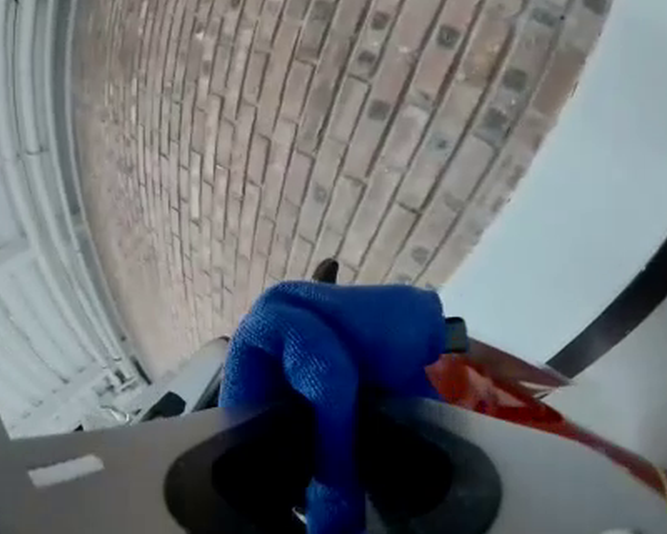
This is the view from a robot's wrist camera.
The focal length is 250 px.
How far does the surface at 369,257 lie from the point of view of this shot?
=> 52.4 cm.
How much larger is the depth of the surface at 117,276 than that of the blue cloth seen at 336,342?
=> 139.8 cm.
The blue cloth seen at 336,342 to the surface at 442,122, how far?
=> 40.7 cm.
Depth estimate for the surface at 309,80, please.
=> 40.5 cm.
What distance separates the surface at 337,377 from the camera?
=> 7.3 cm.
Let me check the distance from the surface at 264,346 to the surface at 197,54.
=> 74.6 cm.
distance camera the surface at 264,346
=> 8.0 cm.
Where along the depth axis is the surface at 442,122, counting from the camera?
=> 34.6 cm.
